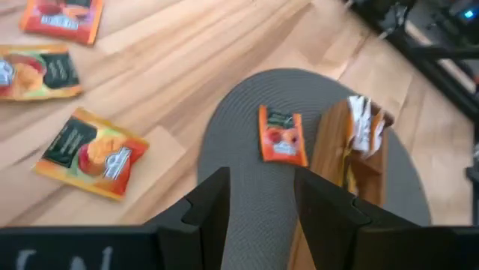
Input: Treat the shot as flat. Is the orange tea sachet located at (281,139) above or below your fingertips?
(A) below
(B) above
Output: B
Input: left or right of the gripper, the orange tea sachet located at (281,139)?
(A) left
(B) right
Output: B
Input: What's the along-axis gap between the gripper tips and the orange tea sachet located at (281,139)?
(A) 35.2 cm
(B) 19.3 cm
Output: B
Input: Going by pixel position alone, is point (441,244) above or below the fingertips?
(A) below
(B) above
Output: A
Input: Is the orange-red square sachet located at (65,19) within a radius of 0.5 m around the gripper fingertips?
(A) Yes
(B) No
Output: A
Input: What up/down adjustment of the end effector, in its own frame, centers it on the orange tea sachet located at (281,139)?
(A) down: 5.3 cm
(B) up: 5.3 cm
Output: A
